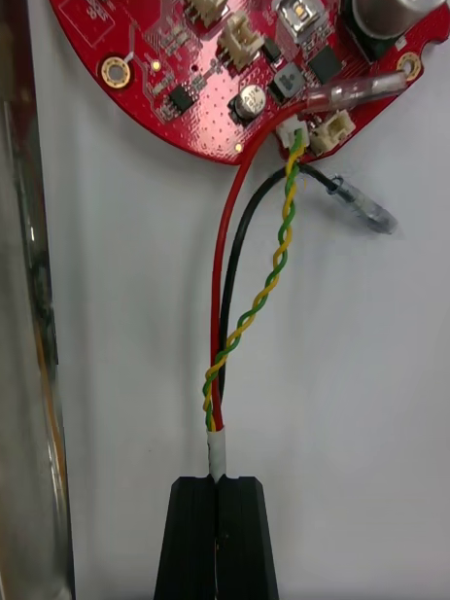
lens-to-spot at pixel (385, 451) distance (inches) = 5.5
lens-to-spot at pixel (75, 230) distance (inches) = 4.3
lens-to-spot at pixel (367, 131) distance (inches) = 4.0
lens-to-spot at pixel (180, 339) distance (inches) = 4.8
